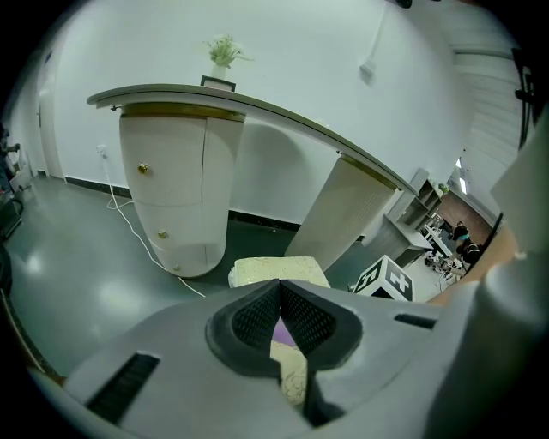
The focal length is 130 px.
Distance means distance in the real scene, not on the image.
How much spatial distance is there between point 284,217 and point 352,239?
1.933 ft

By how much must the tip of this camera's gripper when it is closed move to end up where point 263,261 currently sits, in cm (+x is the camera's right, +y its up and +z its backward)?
(-3.9, -5.9, -21.9)

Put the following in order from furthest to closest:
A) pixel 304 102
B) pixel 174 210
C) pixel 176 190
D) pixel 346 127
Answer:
pixel 346 127, pixel 304 102, pixel 174 210, pixel 176 190

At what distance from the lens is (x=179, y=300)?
0.481 m

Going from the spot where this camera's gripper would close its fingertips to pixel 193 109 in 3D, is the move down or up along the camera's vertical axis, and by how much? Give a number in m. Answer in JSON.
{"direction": "up", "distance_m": 0.273}

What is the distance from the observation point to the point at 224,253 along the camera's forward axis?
77.2 centimetres

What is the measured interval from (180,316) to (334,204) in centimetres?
55.0

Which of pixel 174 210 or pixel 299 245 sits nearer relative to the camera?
pixel 174 210

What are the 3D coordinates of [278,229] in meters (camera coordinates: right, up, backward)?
(0.023, -0.095, -1.096)

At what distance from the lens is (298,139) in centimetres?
68.3

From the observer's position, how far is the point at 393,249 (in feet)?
3.351

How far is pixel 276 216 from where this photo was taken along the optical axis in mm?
1031

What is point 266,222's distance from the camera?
105.6 cm

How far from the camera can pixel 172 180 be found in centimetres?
26.0

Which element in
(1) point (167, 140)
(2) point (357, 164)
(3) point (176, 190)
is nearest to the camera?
(1) point (167, 140)

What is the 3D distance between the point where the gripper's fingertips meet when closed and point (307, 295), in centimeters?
3.8

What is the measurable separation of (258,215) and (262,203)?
0.115 meters

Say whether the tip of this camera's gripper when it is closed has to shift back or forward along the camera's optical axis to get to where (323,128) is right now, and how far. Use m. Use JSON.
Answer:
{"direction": "forward", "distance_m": 0.101}

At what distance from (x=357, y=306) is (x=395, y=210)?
1549 millimetres

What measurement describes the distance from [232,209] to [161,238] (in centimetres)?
61.9

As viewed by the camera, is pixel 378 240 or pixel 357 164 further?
pixel 378 240

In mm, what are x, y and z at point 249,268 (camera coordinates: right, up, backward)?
(-64, -123, -300)

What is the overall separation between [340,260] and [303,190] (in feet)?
2.353

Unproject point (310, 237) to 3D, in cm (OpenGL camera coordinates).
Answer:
(17.6, -9.9, -62.9)

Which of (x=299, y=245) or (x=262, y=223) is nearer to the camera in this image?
(x=299, y=245)

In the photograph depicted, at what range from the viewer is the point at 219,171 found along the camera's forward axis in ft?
1.121

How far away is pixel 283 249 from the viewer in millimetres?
963
